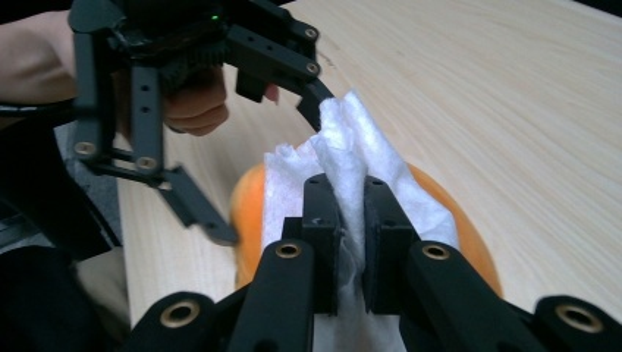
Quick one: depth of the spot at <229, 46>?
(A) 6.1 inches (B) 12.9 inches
(A)
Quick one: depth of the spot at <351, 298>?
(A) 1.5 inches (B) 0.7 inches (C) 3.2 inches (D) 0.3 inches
(C)
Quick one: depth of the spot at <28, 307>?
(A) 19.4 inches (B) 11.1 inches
(B)
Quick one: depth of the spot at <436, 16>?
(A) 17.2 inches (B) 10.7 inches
(A)
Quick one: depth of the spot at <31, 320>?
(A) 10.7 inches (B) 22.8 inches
(A)
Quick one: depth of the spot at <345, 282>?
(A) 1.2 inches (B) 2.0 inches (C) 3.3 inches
(C)
